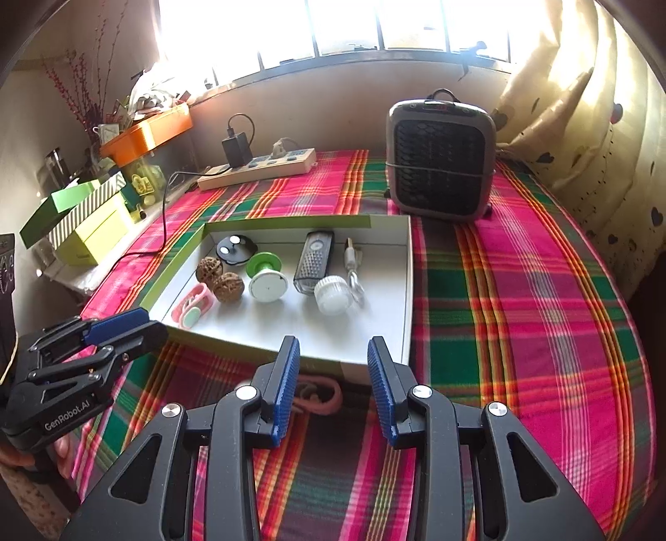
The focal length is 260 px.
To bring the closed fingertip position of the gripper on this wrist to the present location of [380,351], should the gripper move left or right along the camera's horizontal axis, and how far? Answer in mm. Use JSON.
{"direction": "right", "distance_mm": 20}

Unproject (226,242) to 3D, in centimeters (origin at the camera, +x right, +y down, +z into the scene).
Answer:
(-11.5, -4.0, 26.2)

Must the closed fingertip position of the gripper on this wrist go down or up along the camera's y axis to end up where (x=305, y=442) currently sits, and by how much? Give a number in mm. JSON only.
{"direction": "down", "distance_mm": 67}

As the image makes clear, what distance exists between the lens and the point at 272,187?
410mm

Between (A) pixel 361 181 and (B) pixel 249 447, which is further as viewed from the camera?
(A) pixel 361 181

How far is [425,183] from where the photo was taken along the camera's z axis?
241 mm

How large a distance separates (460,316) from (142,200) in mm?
755

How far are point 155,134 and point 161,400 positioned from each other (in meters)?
0.562

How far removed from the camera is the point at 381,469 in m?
0.119

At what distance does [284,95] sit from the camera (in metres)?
0.464

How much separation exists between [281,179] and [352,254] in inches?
10.53

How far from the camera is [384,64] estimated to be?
1.220ft

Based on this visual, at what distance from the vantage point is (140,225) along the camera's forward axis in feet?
1.467

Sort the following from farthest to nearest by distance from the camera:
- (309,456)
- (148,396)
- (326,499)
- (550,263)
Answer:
(550,263)
(148,396)
(309,456)
(326,499)

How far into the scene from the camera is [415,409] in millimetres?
74

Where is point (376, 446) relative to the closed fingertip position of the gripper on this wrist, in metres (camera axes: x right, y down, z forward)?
(0.026, 0.065, 0.000)

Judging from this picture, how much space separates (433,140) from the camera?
208mm

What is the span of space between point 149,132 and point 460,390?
0.685m

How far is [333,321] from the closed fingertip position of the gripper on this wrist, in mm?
69

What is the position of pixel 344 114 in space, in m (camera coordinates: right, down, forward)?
(0.029, -0.356, 0.471)

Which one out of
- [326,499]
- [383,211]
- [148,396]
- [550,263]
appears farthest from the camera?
[383,211]

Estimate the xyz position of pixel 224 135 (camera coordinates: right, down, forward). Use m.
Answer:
(-0.281, -0.378, 0.554)

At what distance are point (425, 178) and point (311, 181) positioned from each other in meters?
0.211

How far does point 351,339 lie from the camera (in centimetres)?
18.4

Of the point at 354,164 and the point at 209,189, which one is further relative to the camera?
the point at 209,189

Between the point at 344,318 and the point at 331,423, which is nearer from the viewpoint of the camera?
the point at 331,423

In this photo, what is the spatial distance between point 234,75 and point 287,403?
697 millimetres
